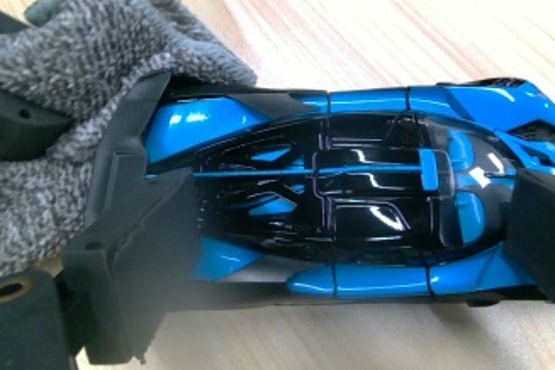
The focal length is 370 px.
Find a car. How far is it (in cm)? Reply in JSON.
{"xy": [355, 180], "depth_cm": 9.4}
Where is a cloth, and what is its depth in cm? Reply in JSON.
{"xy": [117, 31], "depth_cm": 10.3}
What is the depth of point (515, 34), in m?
0.152
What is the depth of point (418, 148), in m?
0.098
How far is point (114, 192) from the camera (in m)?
0.096
